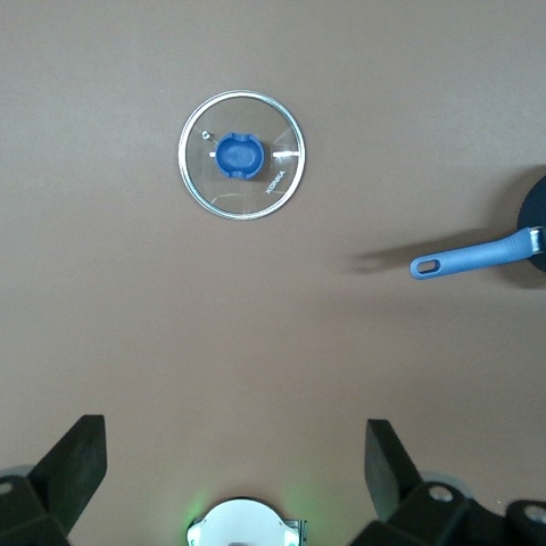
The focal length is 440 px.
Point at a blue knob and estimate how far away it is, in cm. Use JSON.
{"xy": [239, 152], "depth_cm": 55.1}
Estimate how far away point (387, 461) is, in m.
0.124
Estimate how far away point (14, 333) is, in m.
0.671
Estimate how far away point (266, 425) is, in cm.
69.4
